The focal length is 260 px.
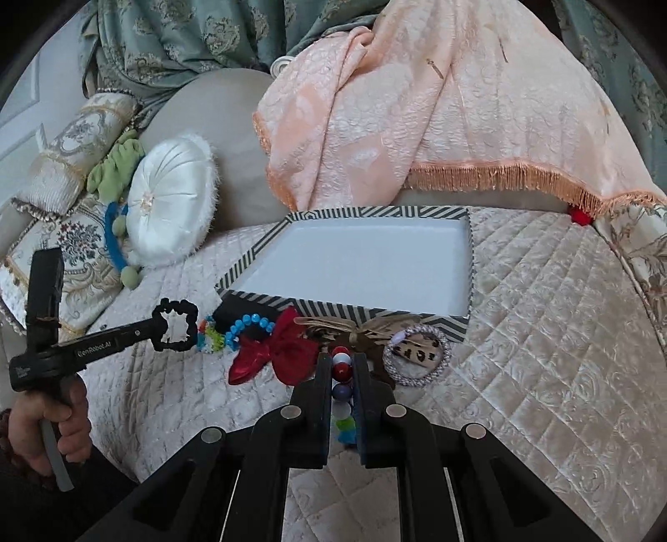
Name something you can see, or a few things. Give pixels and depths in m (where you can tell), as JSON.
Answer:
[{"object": "silver bangle", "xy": [417, 355]}, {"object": "peach fringed blanket", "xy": [417, 124], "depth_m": 0.350}, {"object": "red bow", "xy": [279, 355], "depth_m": 0.233}, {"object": "box", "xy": [259, 254], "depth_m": 0.423}]

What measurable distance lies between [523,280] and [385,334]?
198mm

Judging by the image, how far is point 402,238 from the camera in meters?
0.376

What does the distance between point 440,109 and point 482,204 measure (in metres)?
0.197

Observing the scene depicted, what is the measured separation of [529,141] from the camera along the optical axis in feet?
0.955

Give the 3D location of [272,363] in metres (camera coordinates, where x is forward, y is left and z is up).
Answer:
(0.235, 0.060, -0.064)

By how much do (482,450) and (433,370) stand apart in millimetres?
158

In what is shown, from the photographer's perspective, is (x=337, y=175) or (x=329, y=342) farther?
(x=337, y=175)

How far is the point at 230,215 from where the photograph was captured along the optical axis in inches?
26.23

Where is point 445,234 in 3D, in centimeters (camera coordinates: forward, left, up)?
(35.8, -16.6, 9.3)

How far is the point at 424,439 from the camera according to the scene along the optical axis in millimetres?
64

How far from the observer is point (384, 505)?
130 millimetres

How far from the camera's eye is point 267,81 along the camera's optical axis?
1.517 feet

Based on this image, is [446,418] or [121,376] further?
[121,376]

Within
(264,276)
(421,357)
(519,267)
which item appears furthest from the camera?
(264,276)

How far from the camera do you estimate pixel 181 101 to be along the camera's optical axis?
50.7 centimetres

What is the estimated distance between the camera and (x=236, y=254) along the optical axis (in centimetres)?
50.2

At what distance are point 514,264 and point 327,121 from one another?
16.45 inches
